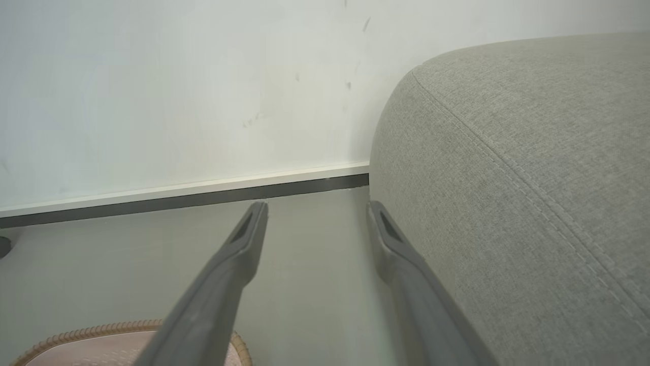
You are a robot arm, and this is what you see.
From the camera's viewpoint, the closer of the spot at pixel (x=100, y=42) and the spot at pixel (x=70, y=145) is the spot at pixel (x=100, y=42).
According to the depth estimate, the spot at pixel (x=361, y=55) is 402 millimeters from the camera.
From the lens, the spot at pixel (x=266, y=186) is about 575 millimeters away.
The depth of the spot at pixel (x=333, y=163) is 545 millimeters.
